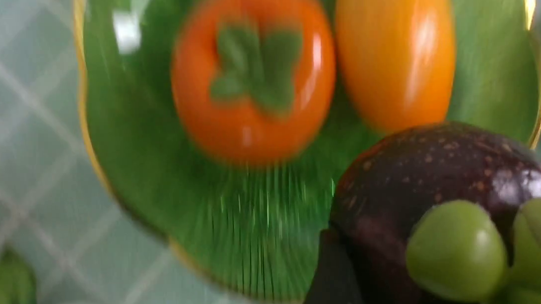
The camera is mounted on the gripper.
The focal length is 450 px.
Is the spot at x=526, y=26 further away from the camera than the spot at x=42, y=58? no
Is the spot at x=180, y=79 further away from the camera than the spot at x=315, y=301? yes
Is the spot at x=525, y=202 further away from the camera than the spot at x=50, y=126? no
